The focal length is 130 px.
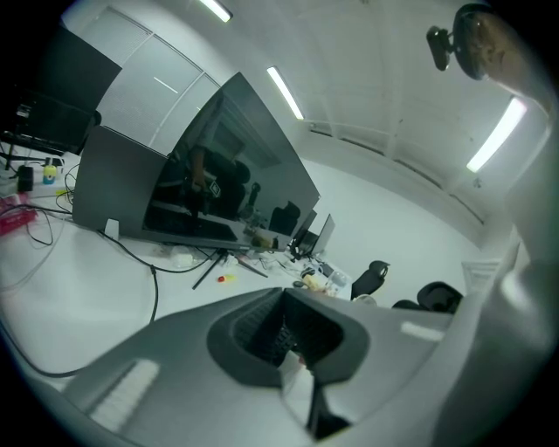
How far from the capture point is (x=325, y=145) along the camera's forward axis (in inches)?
127.76

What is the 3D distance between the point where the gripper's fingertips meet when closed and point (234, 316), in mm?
61

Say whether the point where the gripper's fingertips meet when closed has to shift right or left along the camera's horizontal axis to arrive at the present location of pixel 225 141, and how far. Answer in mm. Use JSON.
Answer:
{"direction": "left", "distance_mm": 121}

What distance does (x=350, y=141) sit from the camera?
3.015m

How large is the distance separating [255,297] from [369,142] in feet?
13.338

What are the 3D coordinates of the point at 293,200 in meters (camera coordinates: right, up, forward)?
(0.041, 0.088, 0.514)

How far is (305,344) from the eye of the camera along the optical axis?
0.242 feet

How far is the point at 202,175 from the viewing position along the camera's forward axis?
229 millimetres

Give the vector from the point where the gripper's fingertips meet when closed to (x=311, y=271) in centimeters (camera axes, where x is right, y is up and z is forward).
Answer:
(16.2, -23.9, 63.2)

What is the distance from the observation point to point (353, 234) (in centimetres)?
253.4

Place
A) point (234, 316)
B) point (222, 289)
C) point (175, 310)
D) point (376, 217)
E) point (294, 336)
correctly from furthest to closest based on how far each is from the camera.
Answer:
point (376, 217) > point (222, 289) > point (175, 310) > point (294, 336) > point (234, 316)

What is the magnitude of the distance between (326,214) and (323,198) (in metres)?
0.385

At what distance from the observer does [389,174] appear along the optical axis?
2.469m

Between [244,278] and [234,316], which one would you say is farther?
[244,278]

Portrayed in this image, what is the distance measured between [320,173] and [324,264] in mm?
2486

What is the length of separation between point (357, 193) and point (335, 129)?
186.9 cm

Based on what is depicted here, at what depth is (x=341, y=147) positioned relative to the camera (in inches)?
120.21

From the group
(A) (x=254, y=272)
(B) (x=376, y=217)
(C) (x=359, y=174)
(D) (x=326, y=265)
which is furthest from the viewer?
(C) (x=359, y=174)

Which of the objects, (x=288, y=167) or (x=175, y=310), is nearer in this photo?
(x=175, y=310)

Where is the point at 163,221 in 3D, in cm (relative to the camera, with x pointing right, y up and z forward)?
(-24.2, 0.3, 21.4)

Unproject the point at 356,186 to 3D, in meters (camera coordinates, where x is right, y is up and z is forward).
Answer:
(1.683, 0.826, 2.708)

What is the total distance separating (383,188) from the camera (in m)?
2.473

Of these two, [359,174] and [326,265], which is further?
[359,174]

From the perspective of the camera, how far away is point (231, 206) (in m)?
0.323

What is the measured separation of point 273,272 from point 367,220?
2605mm

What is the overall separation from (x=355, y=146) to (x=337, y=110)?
1.066 metres

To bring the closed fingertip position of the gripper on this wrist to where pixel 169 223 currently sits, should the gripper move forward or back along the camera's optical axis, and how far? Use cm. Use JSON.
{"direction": "forward", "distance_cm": 11.5}
